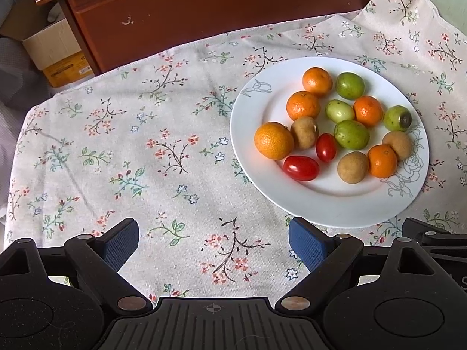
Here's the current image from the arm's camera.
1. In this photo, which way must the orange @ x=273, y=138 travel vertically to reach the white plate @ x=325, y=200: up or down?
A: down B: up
A
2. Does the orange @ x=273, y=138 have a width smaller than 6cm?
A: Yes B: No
A
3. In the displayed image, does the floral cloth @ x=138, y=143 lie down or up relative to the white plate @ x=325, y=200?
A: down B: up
B
